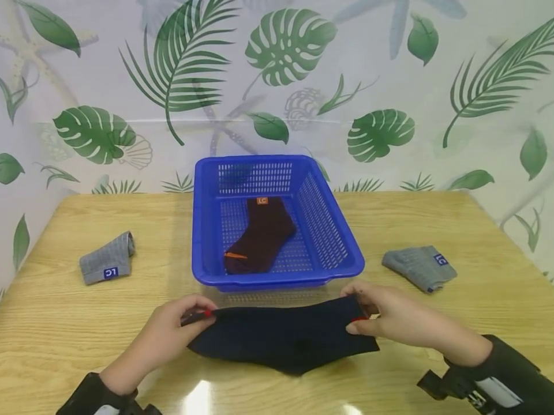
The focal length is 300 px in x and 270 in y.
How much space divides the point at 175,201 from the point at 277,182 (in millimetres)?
247

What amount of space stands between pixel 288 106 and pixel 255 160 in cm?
15.1

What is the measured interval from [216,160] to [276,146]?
0.14m

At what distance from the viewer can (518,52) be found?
0.56 m

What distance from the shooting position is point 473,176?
789mm

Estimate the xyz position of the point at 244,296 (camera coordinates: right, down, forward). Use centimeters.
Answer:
(-5.7, 17.2, 51.8)

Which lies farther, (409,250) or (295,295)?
(409,250)

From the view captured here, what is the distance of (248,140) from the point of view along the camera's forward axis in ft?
2.12

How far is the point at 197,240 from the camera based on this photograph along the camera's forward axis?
47.5 cm

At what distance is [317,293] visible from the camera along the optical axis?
0.53 meters

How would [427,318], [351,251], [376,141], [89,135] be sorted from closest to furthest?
[427,318], [351,251], [89,135], [376,141]

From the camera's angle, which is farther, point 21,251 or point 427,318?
point 21,251

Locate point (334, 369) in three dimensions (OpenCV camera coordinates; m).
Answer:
(0.082, 0.260, 0.443)

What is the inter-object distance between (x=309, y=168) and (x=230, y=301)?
0.36 meters

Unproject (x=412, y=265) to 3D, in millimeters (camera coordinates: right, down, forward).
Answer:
(251, 120, 588)

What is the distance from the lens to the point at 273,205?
683 mm

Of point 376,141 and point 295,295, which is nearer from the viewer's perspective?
point 295,295

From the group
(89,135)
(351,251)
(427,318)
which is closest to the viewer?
(427,318)

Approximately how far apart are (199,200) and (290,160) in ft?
0.81

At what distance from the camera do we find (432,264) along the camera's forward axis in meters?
0.60

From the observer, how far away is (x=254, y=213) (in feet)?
2.15

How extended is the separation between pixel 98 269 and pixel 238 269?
0.820 feet

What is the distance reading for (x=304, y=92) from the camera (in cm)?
57.7
